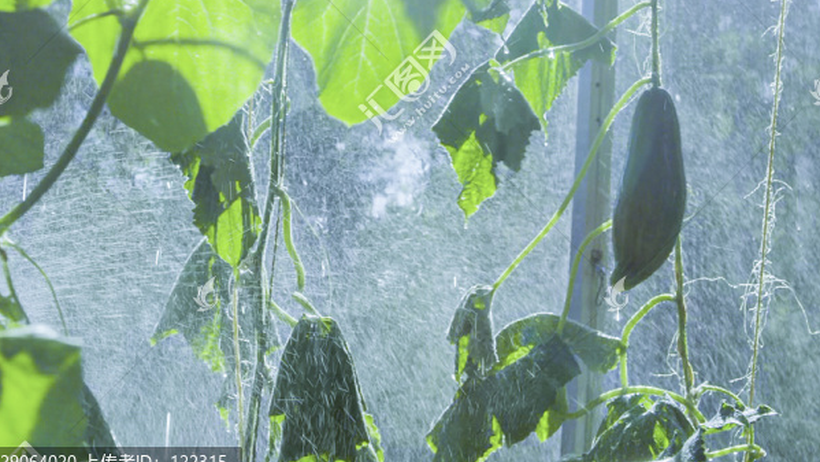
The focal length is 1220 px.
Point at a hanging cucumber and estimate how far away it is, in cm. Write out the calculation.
Location: (649, 191)
Edge pixels: (633, 287), (663, 89)
Size in pixels = √((663 - 633)² + (287 - 89)²) = 200 px
Physical size ≈ 13.2 cm
Depth = focal length × physical size / size in pixels = 1220 × 13.2 / 200 = 80.5 cm
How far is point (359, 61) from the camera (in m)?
0.73
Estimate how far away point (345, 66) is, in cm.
73.1
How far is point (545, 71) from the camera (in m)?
1.03
